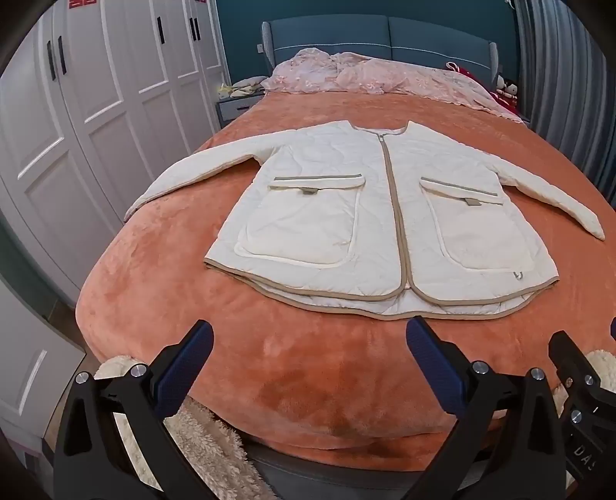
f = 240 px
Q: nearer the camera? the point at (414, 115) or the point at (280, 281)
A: the point at (280, 281)
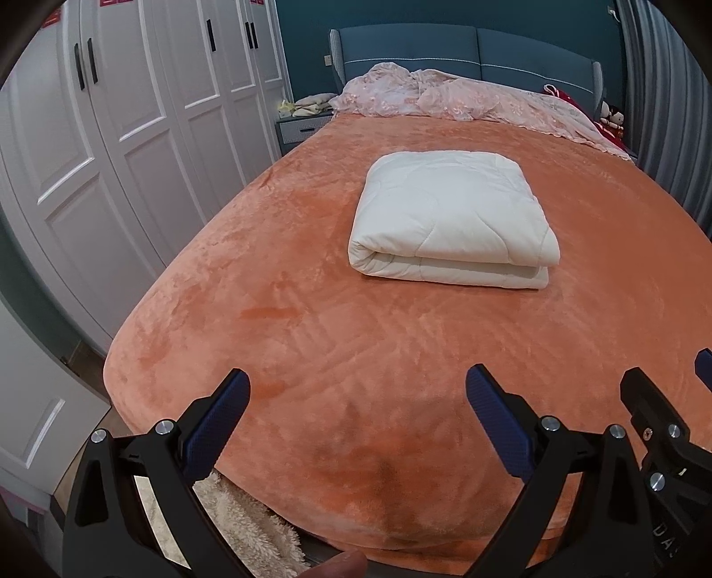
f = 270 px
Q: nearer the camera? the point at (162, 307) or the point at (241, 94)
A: the point at (162, 307)
